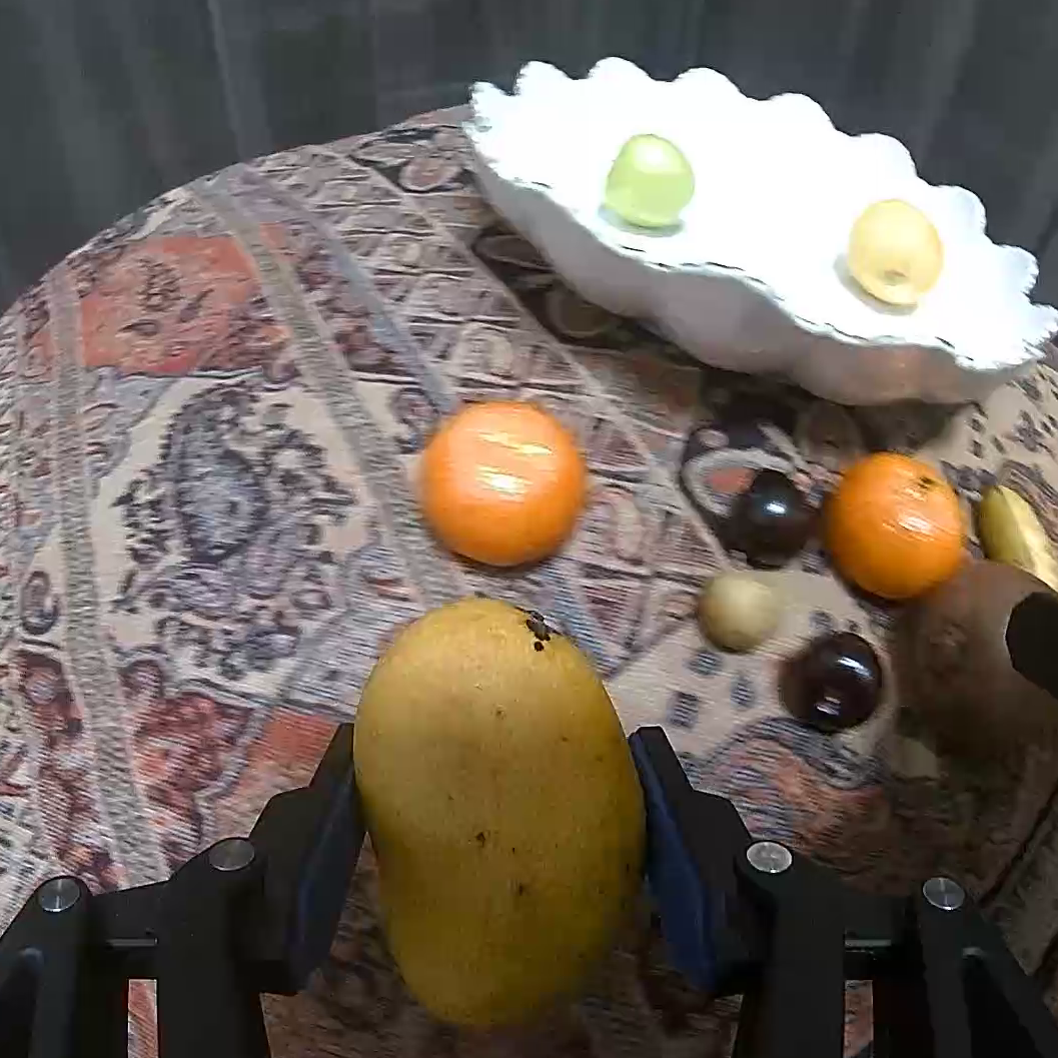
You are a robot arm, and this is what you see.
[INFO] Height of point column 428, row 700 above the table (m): 0.06
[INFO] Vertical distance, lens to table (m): 0.15
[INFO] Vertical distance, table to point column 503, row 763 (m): 0.06
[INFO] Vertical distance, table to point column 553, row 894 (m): 0.05
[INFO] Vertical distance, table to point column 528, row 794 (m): 0.06
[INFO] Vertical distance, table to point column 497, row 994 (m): 0.05
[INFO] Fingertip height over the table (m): 0.02
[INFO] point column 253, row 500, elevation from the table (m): 0.00
